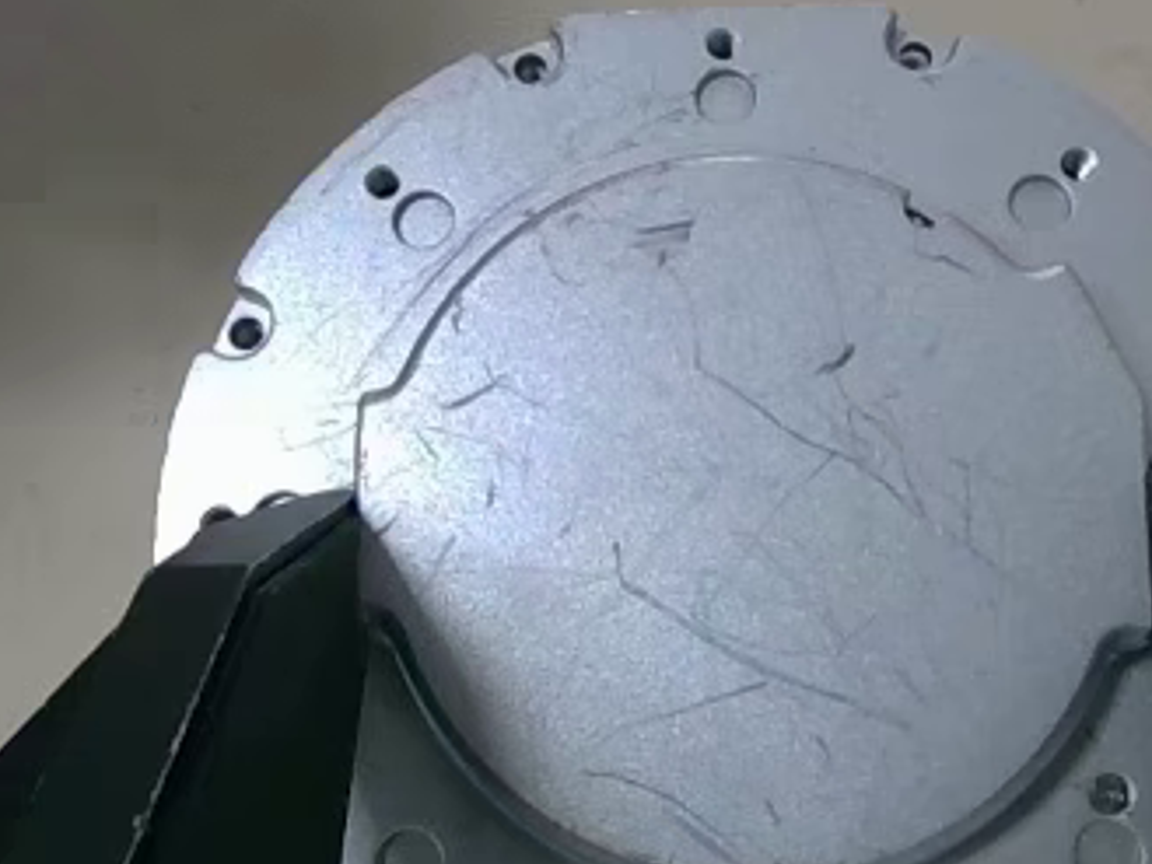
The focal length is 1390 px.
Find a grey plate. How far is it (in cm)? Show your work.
Position in the image: (740, 355)
Edge pixels: (173, 443), (1146, 663)
Size in the image = √((1146 − 173)² + (663 − 443)²) = 998 px
Physical size ≈ 7.1 cm
Depth = focal length × physical size ÷ size in the image = 1390 × 7.1 ÷ 998 = 9.9 cm
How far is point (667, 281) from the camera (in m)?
0.100
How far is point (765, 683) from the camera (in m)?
0.093
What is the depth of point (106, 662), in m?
0.070
